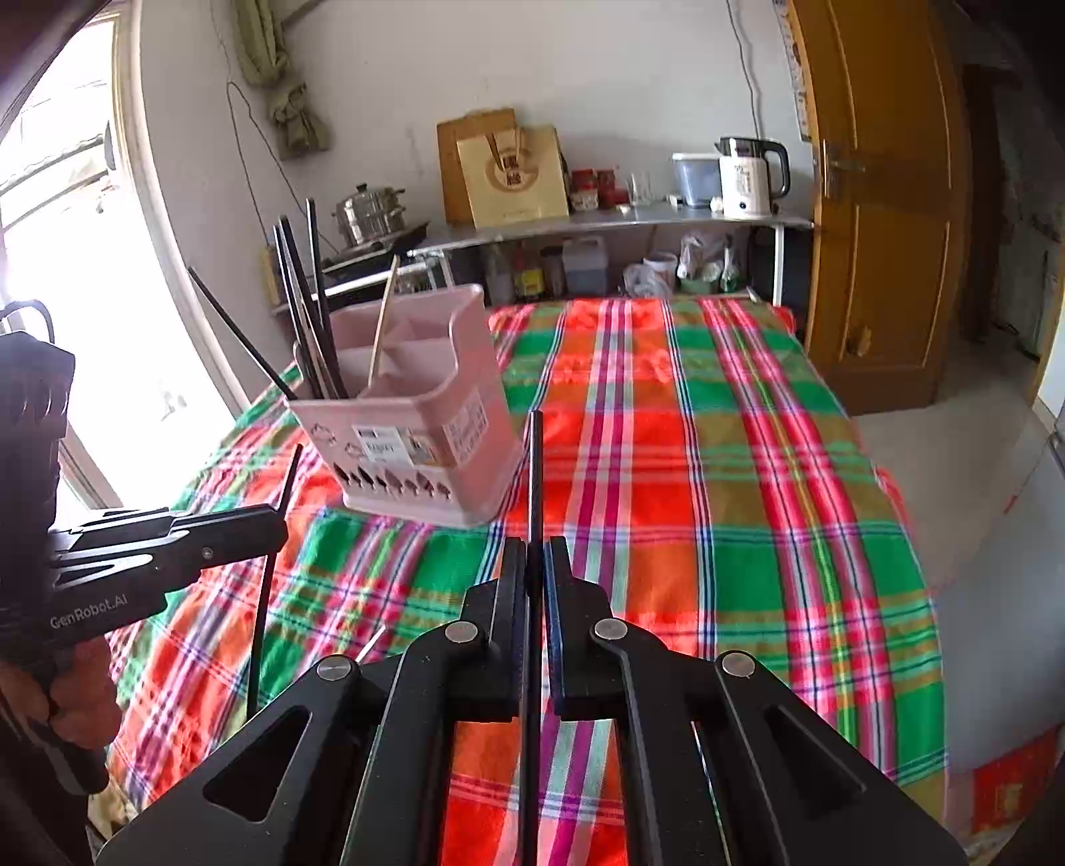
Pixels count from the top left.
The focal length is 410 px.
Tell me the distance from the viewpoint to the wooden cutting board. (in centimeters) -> 137.3 cm
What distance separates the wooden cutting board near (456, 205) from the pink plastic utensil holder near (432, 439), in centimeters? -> 148.1 cm
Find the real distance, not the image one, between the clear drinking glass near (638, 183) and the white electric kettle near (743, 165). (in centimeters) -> 48.2 cm
